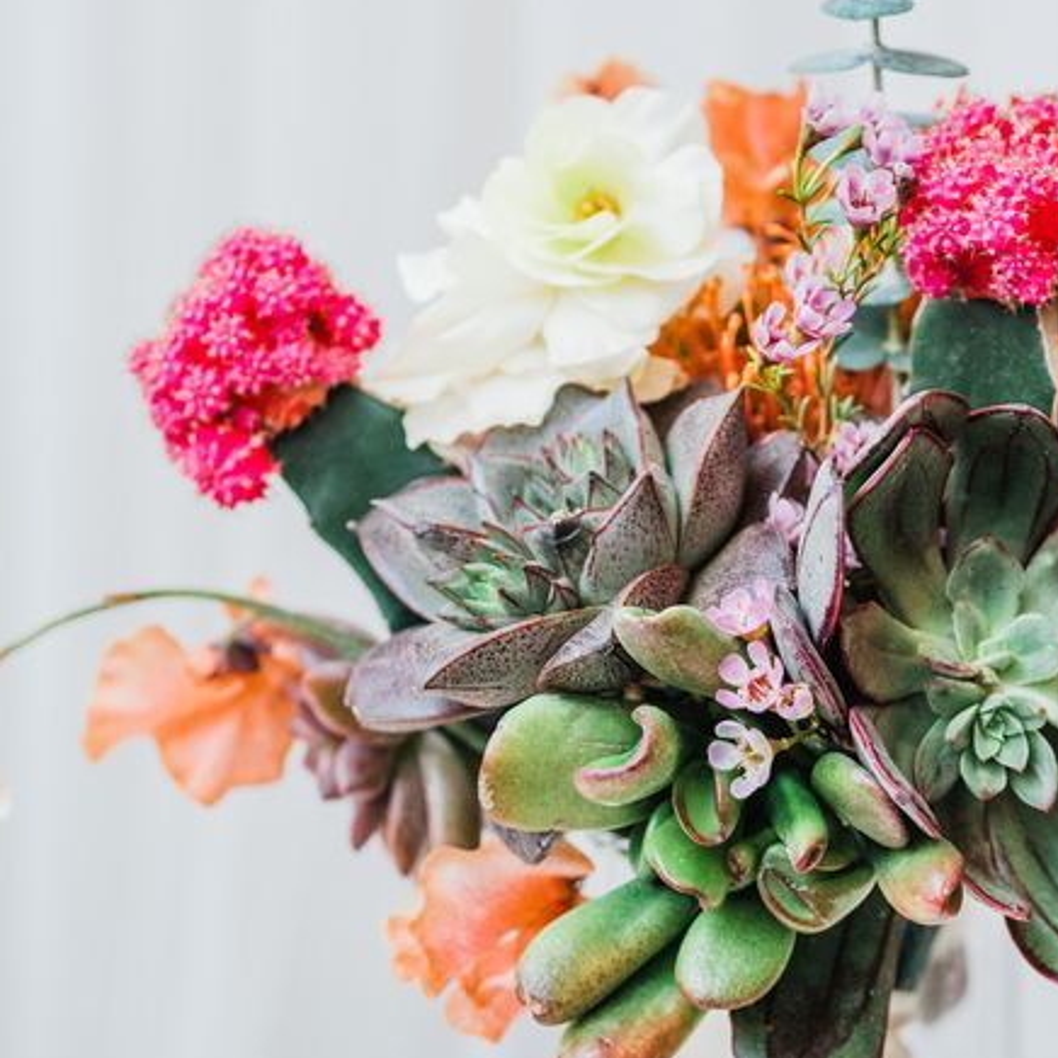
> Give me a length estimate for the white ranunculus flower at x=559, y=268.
My estimate is 9.4 cm.
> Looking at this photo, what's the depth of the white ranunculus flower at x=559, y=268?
It's roughly 88.5 cm from the lens.
